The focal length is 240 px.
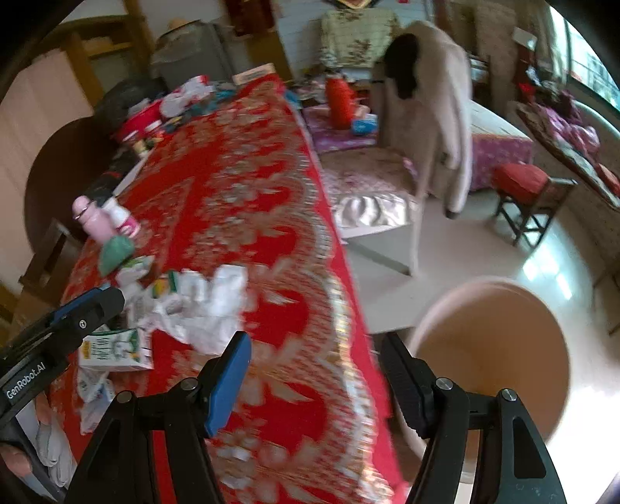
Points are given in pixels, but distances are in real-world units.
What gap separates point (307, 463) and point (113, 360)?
255 millimetres

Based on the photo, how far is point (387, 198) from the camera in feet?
2.418

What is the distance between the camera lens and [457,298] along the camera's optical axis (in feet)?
0.897

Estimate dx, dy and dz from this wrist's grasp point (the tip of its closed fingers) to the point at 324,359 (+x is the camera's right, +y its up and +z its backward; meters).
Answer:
(0.011, -0.042, -0.084)

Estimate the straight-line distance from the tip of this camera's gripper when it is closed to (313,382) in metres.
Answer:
0.096

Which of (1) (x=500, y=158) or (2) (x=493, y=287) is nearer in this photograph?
(2) (x=493, y=287)

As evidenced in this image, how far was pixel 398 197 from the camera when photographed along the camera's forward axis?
732 mm

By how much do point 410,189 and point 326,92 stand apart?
0.721 m

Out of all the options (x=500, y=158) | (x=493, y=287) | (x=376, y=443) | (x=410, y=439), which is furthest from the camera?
(x=500, y=158)

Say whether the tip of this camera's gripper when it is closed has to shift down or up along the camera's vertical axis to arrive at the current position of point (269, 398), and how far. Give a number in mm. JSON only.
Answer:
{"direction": "down", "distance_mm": 79}

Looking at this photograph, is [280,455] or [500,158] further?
[500,158]

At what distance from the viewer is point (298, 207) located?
34.1 centimetres

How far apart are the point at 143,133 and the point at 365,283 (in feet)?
4.102

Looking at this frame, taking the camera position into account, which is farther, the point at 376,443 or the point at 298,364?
the point at 298,364

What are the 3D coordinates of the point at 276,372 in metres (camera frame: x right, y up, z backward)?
(-0.034, -0.093, -0.217)

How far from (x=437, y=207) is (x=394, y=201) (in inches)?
28.60

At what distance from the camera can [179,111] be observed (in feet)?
3.106

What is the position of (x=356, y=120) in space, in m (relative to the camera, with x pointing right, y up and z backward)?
(0.234, 0.804, -1.038)

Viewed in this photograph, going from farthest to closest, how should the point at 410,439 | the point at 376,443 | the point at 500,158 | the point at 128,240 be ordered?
the point at 500,158 → the point at 128,240 → the point at 410,439 → the point at 376,443

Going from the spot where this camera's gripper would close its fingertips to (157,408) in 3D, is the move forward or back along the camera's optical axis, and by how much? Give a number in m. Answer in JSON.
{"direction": "back", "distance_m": 0.067}

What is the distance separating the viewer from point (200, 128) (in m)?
0.661

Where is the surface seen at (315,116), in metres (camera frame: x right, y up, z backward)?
(0.025, 1.077, -1.360)

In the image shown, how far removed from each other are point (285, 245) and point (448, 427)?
27.5 cm

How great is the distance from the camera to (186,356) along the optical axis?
246mm

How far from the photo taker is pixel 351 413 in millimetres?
182

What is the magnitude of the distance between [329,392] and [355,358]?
0.042m

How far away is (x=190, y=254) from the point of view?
34.4 centimetres
